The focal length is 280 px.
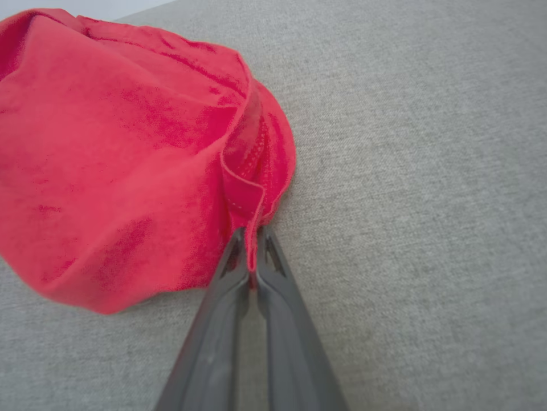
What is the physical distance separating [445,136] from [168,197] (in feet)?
0.38

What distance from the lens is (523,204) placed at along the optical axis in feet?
0.32

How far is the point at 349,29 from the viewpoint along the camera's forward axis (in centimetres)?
17.9

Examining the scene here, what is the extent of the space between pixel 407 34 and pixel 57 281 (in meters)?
0.21

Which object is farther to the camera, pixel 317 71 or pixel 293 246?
pixel 317 71

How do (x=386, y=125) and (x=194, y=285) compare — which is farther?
(x=386, y=125)

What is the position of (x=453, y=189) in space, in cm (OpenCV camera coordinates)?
(6.6, -0.6, 10.4)

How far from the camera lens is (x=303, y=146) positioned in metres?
0.13

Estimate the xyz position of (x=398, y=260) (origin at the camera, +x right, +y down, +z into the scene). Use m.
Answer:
(0.042, 0.018, 0.093)

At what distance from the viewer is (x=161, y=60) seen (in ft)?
0.59

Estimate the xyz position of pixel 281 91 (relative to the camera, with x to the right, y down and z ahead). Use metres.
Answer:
(0.004, -0.060, 0.151)

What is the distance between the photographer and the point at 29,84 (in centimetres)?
17.6

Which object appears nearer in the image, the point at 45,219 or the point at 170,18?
the point at 45,219

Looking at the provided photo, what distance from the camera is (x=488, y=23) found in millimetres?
162

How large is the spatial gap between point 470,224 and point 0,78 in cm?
30.2

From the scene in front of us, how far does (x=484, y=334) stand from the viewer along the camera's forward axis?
8.1cm

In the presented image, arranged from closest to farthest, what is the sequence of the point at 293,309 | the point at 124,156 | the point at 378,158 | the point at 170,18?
the point at 293,309
the point at 378,158
the point at 124,156
the point at 170,18

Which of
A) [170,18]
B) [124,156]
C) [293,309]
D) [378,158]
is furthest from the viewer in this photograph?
[170,18]

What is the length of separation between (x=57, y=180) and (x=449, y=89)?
0.643 ft

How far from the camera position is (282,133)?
0.428 feet

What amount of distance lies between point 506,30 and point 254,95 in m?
0.14

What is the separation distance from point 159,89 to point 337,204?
11.1cm

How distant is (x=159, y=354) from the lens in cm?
8.9
